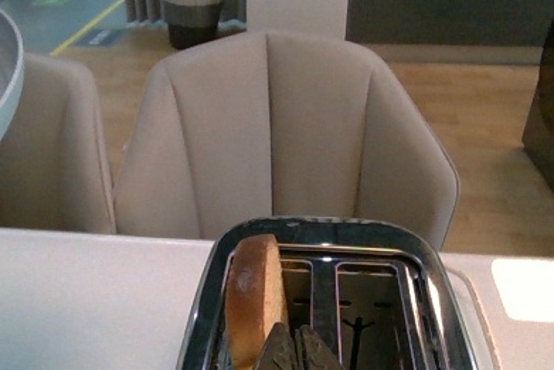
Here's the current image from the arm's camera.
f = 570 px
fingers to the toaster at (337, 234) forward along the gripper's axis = 24.7 cm
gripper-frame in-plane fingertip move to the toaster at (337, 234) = Right 5.4 cm, down 13.0 cm
